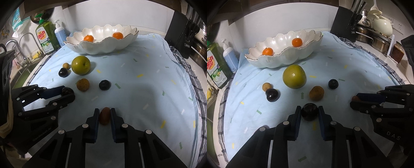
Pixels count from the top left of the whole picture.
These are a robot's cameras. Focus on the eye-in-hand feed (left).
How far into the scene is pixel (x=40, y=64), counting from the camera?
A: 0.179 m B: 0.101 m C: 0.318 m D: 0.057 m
C
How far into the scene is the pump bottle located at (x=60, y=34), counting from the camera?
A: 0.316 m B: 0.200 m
A
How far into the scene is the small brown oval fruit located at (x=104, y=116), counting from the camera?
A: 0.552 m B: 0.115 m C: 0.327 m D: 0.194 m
B
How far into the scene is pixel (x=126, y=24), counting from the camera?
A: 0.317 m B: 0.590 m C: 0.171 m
A
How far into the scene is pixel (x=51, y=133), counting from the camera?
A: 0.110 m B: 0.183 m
A
